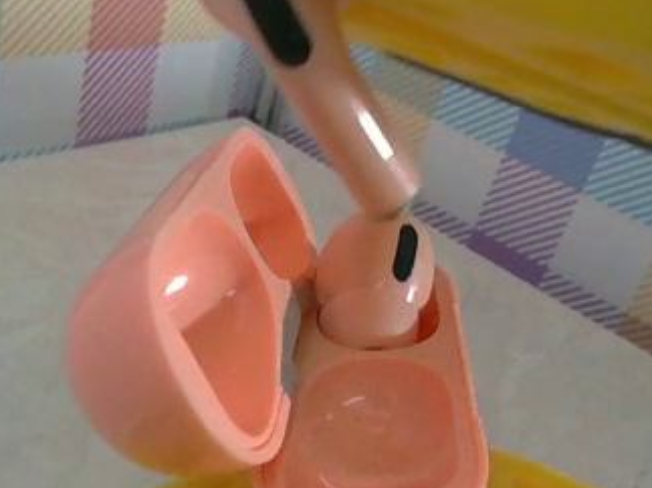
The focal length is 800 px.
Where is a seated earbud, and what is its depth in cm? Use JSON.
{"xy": [374, 275], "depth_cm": 9.4}
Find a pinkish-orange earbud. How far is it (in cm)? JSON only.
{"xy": [267, 3], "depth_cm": 5.8}
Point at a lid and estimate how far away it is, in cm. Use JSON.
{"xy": [182, 259], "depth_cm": 7.4}
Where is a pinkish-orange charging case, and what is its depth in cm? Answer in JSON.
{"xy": [370, 466], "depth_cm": 7.3}
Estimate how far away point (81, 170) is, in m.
0.678
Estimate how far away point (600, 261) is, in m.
0.775
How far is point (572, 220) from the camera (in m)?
0.783
